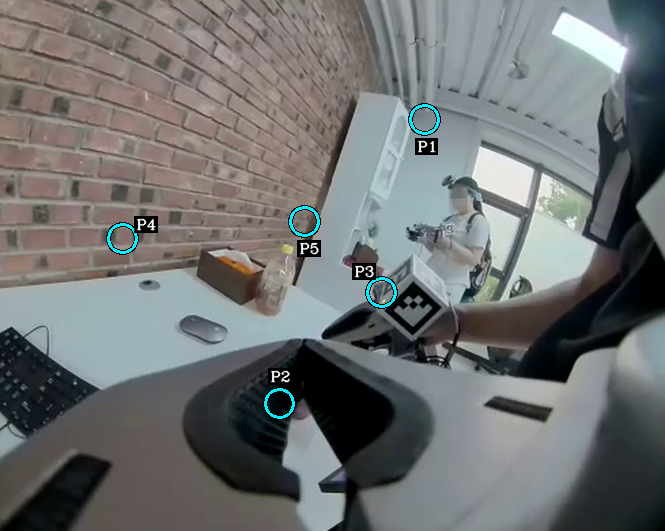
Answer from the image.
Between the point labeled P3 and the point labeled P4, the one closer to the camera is the point labeled P3.
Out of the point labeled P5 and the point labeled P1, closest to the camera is the point labeled P5.
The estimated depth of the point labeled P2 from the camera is 8.8cm.
